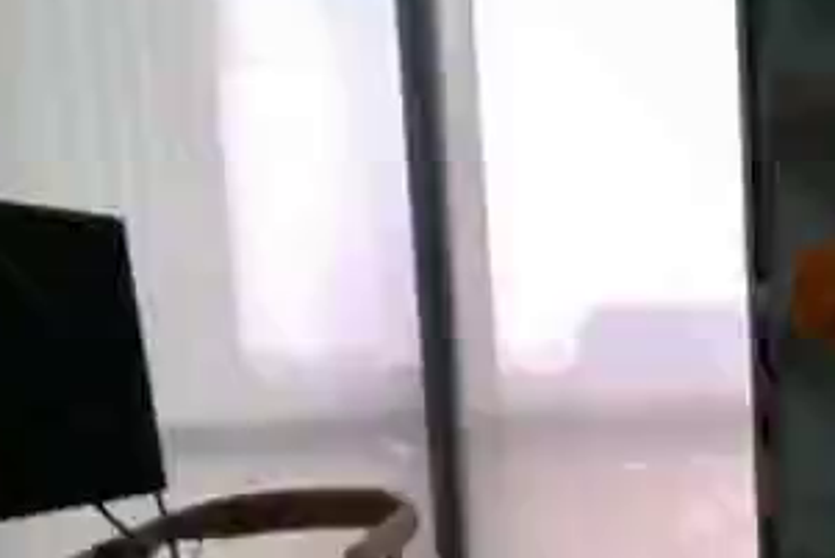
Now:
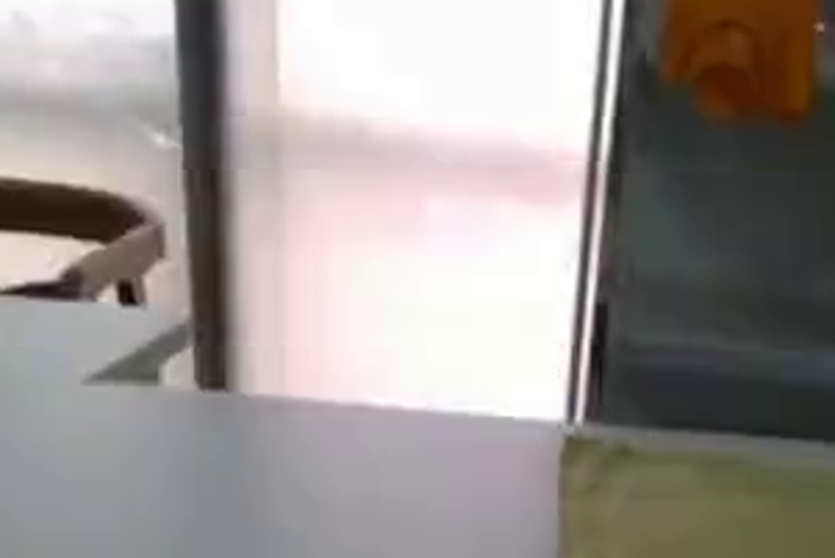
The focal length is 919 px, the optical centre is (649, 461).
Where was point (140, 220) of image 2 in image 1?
[397, 507]
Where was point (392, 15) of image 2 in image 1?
[583, 318]
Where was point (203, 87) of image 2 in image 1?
[443, 398]
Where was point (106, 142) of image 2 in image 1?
[373, 452]
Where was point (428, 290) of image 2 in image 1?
[631, 535]
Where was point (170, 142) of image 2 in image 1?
[416, 449]
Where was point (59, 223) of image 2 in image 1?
[340, 517]
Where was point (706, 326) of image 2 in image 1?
out of view
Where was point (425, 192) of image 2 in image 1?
[621, 453]
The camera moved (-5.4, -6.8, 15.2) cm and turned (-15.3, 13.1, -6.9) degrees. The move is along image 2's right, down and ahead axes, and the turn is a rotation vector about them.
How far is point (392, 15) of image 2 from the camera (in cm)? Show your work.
Same point in image 1: (583, 318)
Lens distortion: small
Corrected for the turn = (583, 318) rotated by (15.3, -13.1, 6.9) degrees = (385, 14)
Shift in x = 385 - 392 = -7 px, too small to triangulate
Estimated depth ≈ 153.7 cm
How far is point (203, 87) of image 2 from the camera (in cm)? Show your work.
Same point in image 1: (443, 398)
Lens distortion: small
Corrected for the turn = (443, 398) rotated by (15.3, -13.1, 6.9) degrees = (211, 80)
Shift in x = 211 - 203 = 8 px, too small to triangulate
Estimated depth ≈ 156.0 cm
